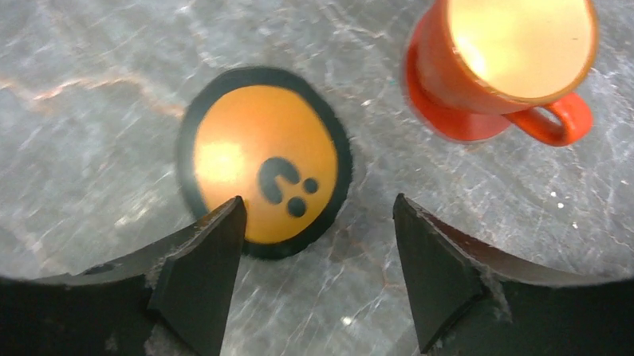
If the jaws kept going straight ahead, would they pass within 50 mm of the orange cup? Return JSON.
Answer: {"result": false}
